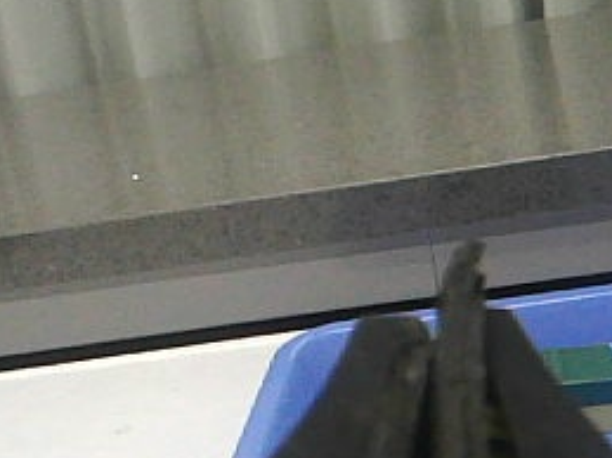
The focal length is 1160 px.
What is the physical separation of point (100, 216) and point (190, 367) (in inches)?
4.85

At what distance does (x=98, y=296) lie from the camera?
32.21 inches

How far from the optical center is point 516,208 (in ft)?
2.48

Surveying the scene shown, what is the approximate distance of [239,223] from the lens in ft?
2.57

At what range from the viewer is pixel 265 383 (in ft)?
2.15

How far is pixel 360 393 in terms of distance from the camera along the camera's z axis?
0.331 feet

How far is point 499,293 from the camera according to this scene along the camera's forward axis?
78.5 centimetres

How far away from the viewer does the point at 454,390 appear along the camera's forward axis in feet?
0.33

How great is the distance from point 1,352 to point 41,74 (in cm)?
62.0

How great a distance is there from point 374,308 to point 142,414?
17.1 cm

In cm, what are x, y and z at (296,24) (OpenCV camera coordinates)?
(-1.2, -23.6, 133.1)

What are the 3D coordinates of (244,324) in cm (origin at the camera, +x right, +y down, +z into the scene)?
(-4.1, 6.5, 81.6)

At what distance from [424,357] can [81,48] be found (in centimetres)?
134.5

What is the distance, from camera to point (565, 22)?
1234 mm

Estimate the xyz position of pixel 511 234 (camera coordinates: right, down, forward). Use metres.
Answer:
(0.136, 0.004, 0.763)

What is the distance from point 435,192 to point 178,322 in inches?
7.94

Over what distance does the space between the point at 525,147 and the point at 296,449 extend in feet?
2.29

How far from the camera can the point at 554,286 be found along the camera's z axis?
77.7 cm
